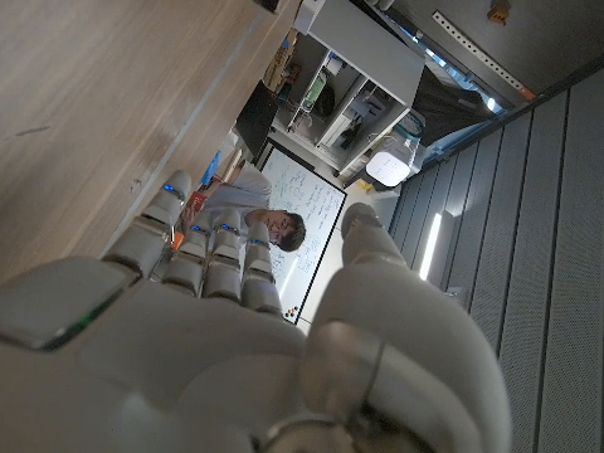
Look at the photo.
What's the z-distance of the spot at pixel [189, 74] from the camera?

30.3 cm

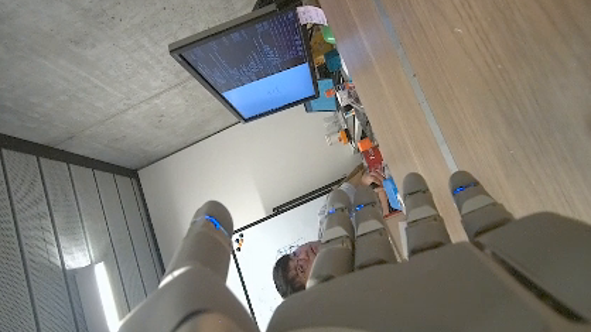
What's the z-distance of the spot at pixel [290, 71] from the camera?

115.0 cm

